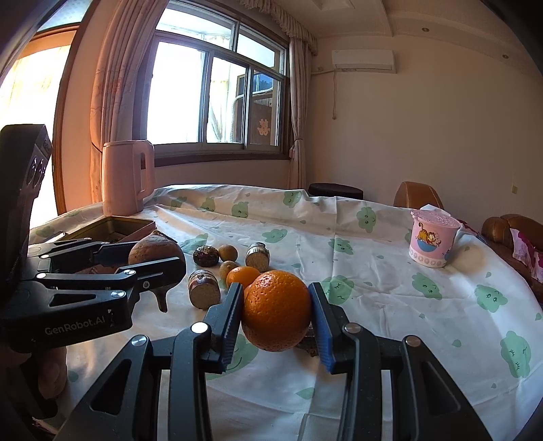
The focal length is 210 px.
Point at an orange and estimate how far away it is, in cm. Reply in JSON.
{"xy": [276, 316], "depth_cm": 9.1}
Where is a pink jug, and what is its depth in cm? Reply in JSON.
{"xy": [125, 187], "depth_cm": 45.6}
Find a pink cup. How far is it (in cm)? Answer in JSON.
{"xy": [434, 230], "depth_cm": 26.9}
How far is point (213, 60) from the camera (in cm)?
127.0
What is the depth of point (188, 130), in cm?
138.2
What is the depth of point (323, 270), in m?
0.273
